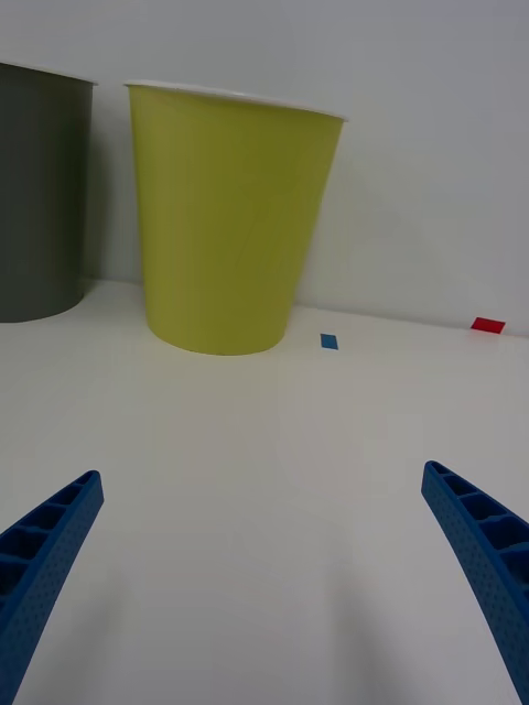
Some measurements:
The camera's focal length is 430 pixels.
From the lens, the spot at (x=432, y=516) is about 282 mm away.
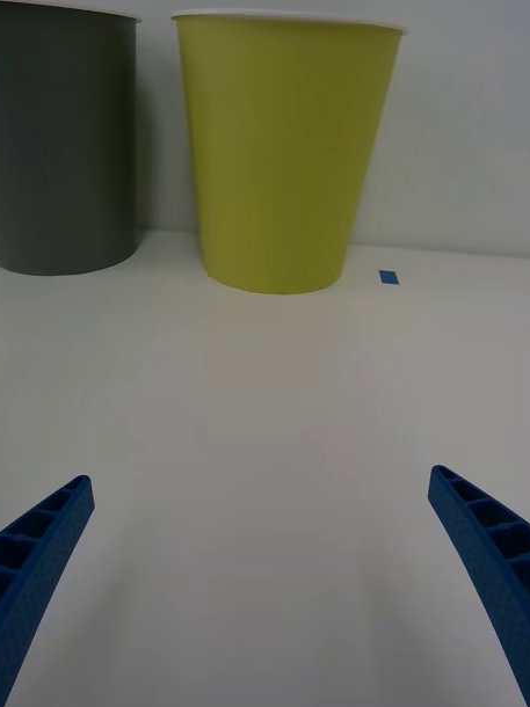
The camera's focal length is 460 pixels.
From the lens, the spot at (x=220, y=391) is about 321 mm away.
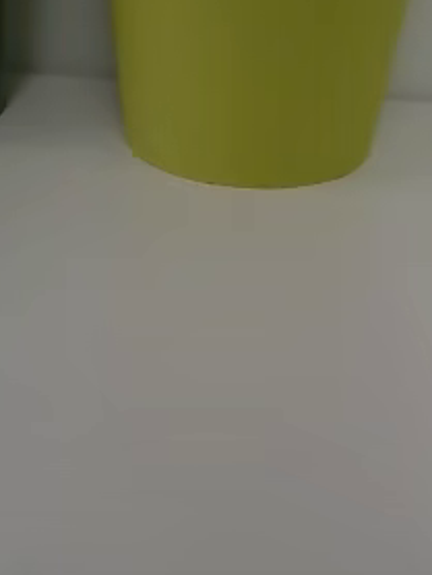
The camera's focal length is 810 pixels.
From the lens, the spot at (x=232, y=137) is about 441 mm away.
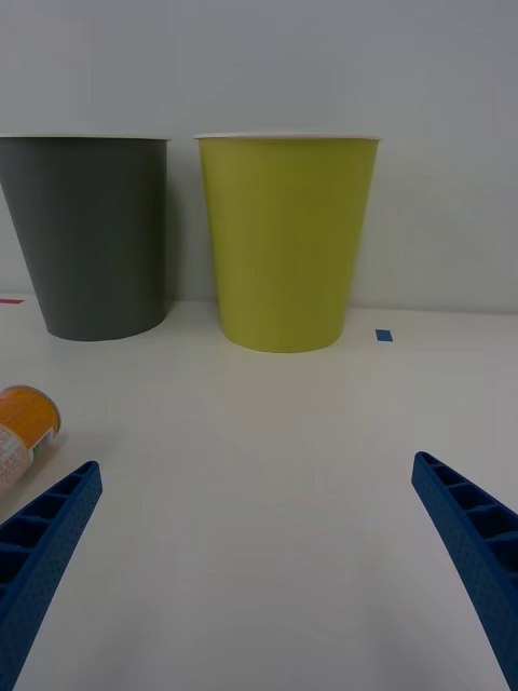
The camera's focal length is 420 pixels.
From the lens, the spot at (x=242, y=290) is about 473 mm away.
